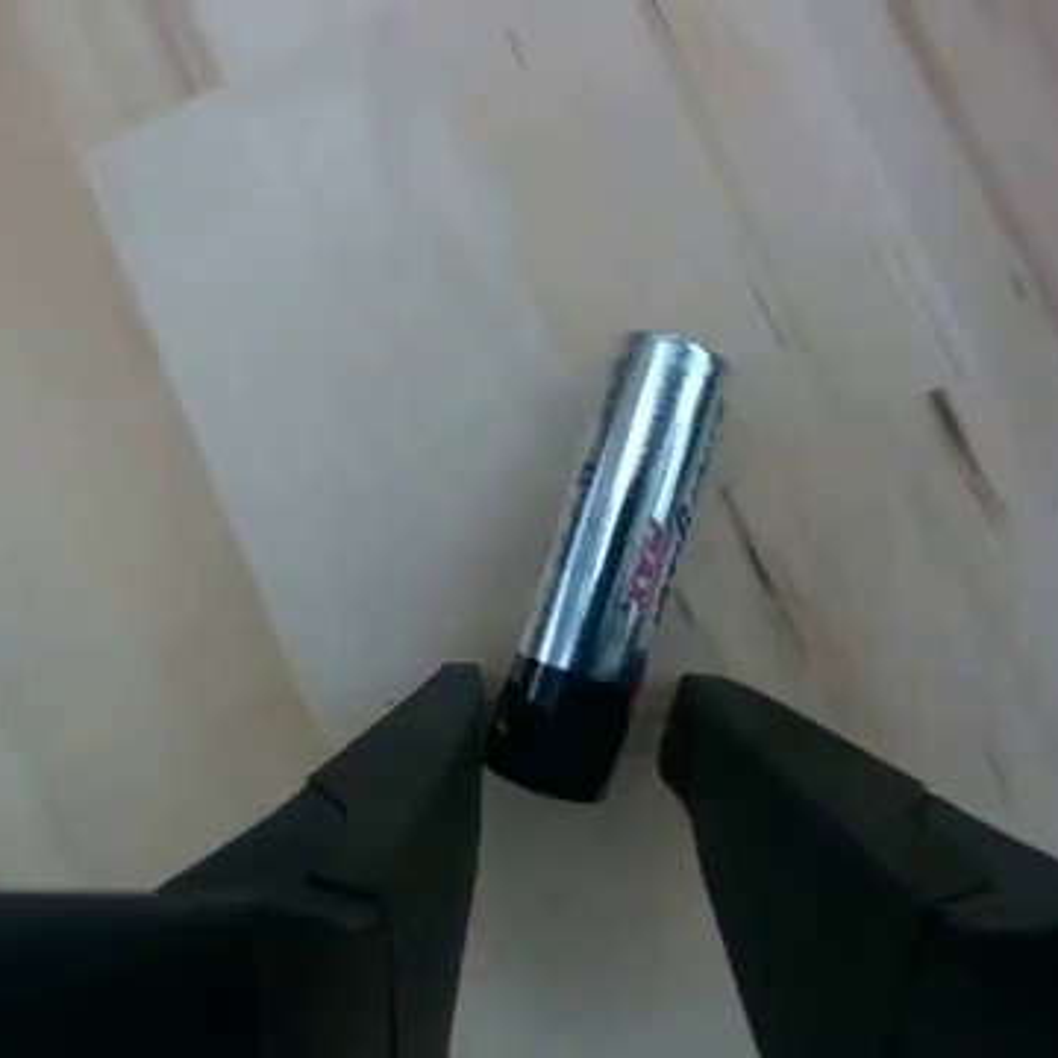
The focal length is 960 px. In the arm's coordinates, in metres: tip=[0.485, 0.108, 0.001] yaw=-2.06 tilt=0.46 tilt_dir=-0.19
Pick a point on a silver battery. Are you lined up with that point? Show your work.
Silver battery: at (612, 559)
Spot straight below the gripper: (585, 706)
Error right in the image ≈ 0.004 m
Error up in the image ≈ 0.016 m
Image right, in the arm's axes = (cos(yaw), sin(yaw)) = (cos(-2.06), sin(-2.06)) = (-0.470, -0.883)
Image up, in the arm's axes = (-sin(yaw), cos(yaw)) = (0.883, -0.470)
Move = error right × image right + error up × image up = 0.004 × (-0.470, -0.883) + 0.016 × (0.883, -0.470) = (0.012, -0.011) m
Target = tip + move = (0.485, 0.108) + (0.012, -0.011) = (0.497, 0.097) m
Distance to move = √(0.012² + (-0.011)²) = 0.016 m
Lined up (within 0.02 m)? 0.016 < 0.02, so yes
